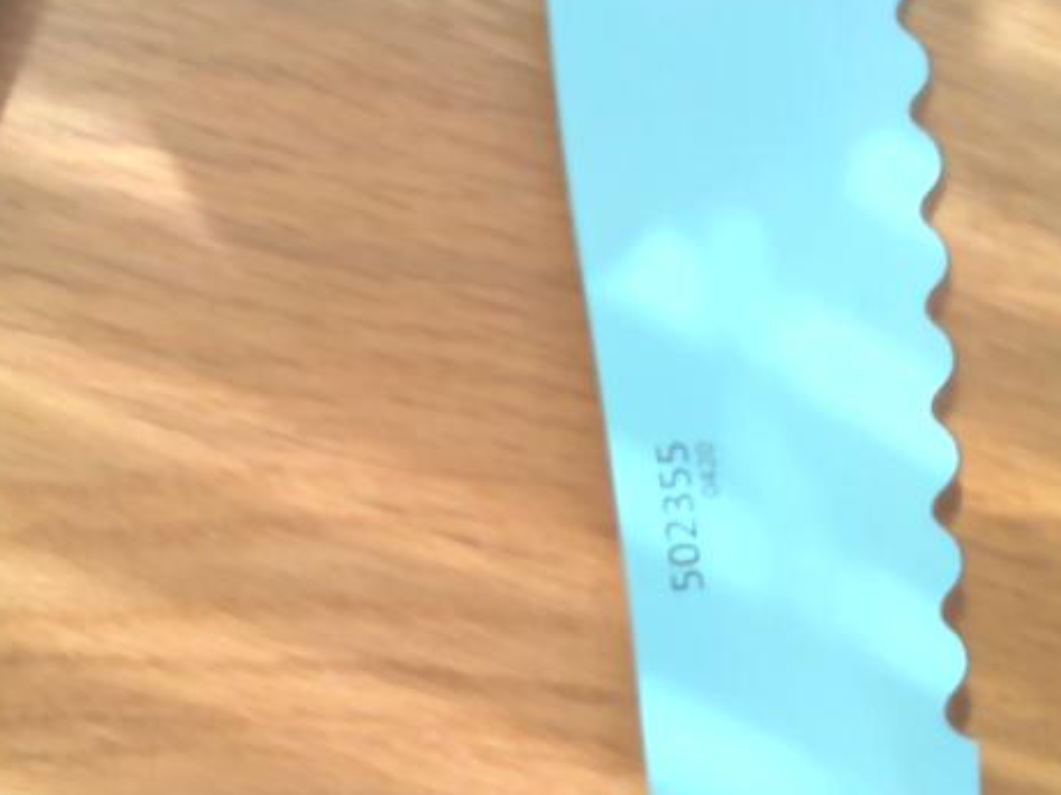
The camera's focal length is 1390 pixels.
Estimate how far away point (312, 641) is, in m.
0.145
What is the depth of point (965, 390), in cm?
14.4
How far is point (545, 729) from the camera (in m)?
0.145
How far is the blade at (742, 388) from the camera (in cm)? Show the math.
Actual size ≈ 3.5 cm
Opposite edges: (603, 404), (950, 366)
Size in pixels = √((950 - 603)² + (404 - 366)²) = 349 px
Distance from the camera = focal length · actual size / size in pixels = 1390 · 3.5 / 349 = 13.9 cm
